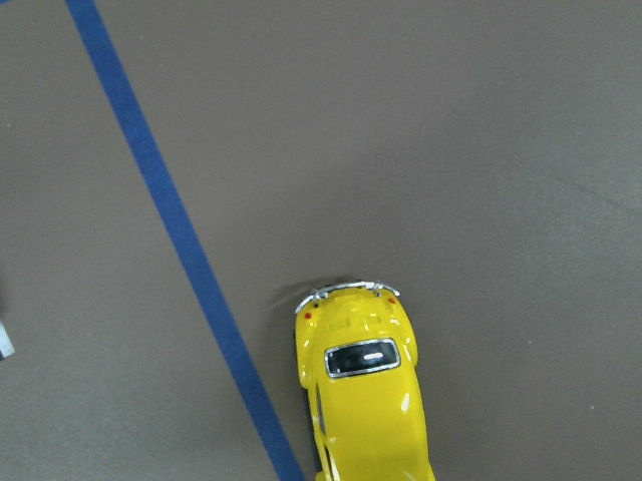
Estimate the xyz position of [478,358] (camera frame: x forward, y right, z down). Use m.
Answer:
(0.201, 0.068, 0.052)

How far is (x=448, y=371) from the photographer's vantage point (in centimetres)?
20.0

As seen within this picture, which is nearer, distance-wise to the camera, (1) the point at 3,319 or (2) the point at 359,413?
(2) the point at 359,413

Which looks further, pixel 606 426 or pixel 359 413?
pixel 606 426

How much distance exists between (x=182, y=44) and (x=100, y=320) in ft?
0.384

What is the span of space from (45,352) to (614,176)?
0.824 feet

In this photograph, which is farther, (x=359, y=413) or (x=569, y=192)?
(x=569, y=192)

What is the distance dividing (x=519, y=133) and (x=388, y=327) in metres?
0.100

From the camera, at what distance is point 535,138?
0.197 meters

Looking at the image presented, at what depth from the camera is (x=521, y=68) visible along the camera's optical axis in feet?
0.640

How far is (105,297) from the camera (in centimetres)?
19.0

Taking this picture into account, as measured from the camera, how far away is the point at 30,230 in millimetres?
186

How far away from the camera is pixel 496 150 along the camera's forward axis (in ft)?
0.645

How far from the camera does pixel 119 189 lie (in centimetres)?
18.8

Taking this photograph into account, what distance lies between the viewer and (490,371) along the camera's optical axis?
0.661 ft

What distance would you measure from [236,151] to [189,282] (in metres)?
0.057

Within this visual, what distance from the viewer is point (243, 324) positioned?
0.194 m

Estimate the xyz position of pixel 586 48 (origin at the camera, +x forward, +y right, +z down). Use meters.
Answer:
(0.196, 0.113, -0.081)

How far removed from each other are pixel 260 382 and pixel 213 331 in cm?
3.0

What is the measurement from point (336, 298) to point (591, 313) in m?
0.115

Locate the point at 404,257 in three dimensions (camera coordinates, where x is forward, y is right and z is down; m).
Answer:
(0.197, 0.035, 0.008)
